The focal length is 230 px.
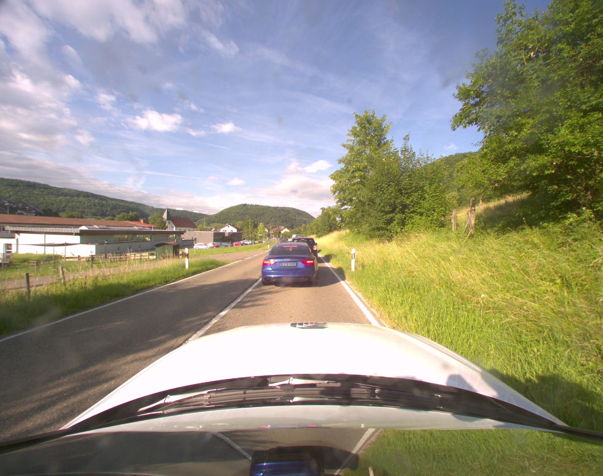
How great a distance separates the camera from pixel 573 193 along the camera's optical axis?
6.10m

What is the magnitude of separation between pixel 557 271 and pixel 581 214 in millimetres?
3322

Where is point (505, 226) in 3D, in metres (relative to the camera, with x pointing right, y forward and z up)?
(7.78, 8.78, 0.39)

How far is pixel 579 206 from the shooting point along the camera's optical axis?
5.39m

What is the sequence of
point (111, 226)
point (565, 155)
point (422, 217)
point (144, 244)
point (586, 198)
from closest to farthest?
point (565, 155) → point (586, 198) → point (422, 217) → point (144, 244) → point (111, 226)

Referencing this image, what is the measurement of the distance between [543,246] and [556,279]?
184 centimetres

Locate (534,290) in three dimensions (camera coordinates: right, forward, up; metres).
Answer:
(4.36, 4.29, -1.01)

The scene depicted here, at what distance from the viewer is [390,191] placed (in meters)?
16.6

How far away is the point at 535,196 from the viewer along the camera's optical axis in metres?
6.98

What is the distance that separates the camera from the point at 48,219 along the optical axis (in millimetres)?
56973

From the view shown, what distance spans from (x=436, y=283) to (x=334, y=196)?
20.5m

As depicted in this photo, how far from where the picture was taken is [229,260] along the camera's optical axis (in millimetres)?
17054

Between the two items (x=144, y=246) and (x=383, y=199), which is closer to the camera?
(x=383, y=199)

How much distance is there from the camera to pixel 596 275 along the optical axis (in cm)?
371

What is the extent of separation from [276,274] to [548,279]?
6.04 m

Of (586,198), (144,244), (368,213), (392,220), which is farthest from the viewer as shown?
(144,244)

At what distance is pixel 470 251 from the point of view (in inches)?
255

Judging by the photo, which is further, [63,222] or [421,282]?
[63,222]

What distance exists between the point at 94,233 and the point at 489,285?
59.5 m

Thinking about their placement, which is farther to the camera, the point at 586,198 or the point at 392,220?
the point at 392,220

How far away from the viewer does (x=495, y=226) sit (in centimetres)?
898

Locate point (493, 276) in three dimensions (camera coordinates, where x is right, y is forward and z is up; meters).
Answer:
(4.23, 5.09, -0.89)

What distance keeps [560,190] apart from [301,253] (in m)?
7.88
